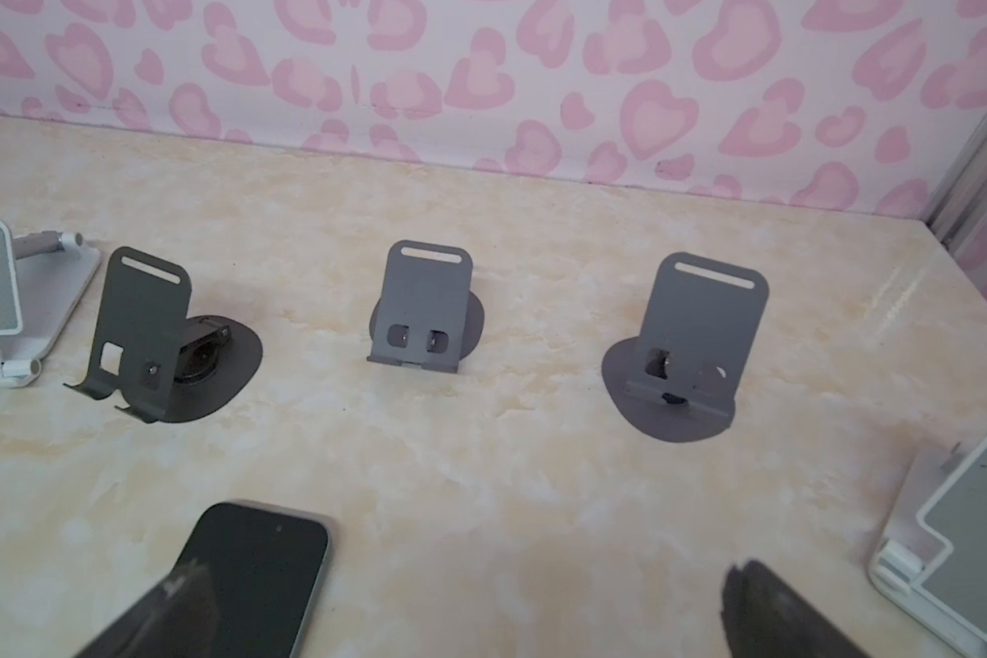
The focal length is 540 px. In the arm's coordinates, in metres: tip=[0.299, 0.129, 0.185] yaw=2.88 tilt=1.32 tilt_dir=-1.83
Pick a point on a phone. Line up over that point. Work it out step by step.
Phone: at (258, 579)
Going straight down, the gripper lands: below the image
Offset right in the image ≈ -0.095 m
Offset up in the image ≈ 0.072 m
Image right, in the arm's axes = (cos(yaw), sin(yaw)) = (cos(2.88), sin(2.88)) = (-0.966, 0.259)
Image up, in the arm's axes = (-sin(yaw), cos(yaw)) = (-0.259, -0.966)
Move = offset right · image right + offset up · image up = -0.095 · (-0.966, 0.259) + 0.072 · (-0.259, -0.966) = (0.073, -0.094) m
Target = tip + move = (0.299, 0.129) + (0.073, -0.094) = (0.372, 0.035) m
Length of the move = √(0.073² + (-0.094)²) = 0.119 m
Lined up to begin with (within 0.02 m)? 0.119 ≥ 0.02, so no
